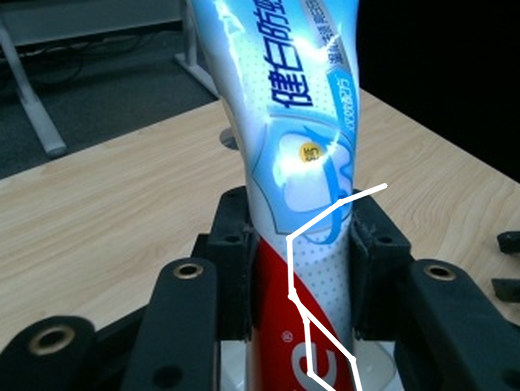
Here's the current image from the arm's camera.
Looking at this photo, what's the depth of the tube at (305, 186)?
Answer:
8.4 cm
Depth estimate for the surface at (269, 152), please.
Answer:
8.4 cm
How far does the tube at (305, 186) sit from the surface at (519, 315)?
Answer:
35.5 cm
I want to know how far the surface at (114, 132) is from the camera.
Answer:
140.0 cm
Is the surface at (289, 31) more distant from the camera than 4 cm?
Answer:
Yes
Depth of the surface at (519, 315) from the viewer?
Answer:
32.8 cm
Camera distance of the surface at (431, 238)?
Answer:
38.1 cm
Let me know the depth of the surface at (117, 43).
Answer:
187.9 cm
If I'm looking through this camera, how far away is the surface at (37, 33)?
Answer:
135.1 cm
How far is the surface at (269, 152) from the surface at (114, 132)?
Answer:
145.8 cm
